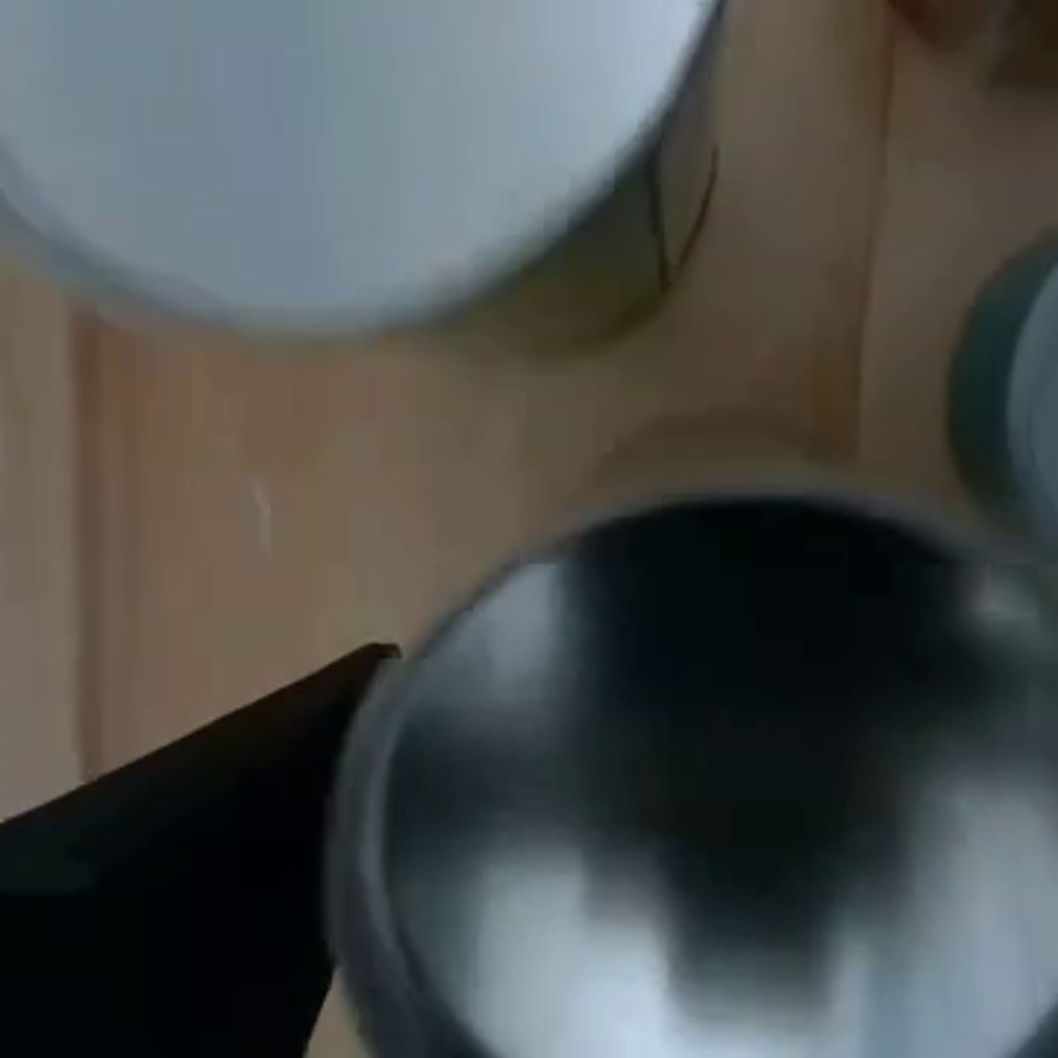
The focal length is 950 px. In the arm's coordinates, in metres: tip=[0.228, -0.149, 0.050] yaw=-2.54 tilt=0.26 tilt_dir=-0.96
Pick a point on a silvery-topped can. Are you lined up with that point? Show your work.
Silvery-topped can: pixel (298, 166)
Going straight down, the gripper lands at: (754, 703)
Offset right in the picture ~ -0.036 m
Offset up in the picture ~ 0.049 m
Picture right, in the arm's axes = (cos(yaw), sin(yaw)) = (cos(-2.54), sin(-2.54)) = (-0.824, -0.566)
Picture up, in the arm's axes = (-sin(yaw), cos(yaw)) = (0.566, -0.824)
Move = offset right * picture right + offset up * picture up = -0.036 * (-0.824, -0.566) + 0.049 * (0.566, -0.824) = (0.057, -0.020) m
Target = tip + move = (0.228, -0.149) + (0.057, -0.020) = (0.285, -0.169) m
Distance to move = sqrt(0.057**2 + (-0.020)**2) = 0.060 m
Lined up (within 0.02 m)? 0.060 >= 0.02, so no
